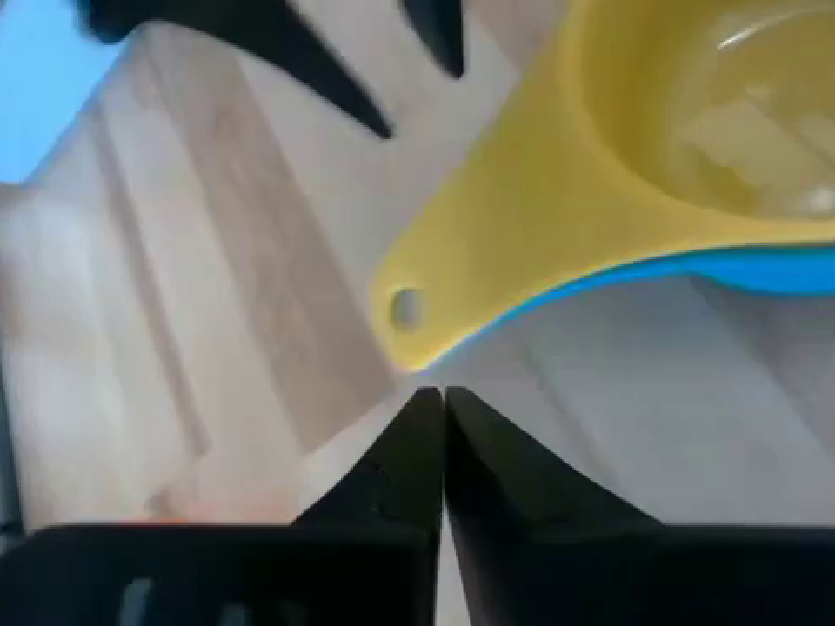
Which way should the end effector shift to line up with the yellow cup at (696,120), left or right? Answer: right
How far away along the pointing direction is the yellow cup at (696,120) from the gripper fingertips in cm? Roughly is fine. Answer: around 5 cm
Would you say the end effector should go up or down, in its camera view, to point directly at the yellow cup at (696,120)? Answer: up
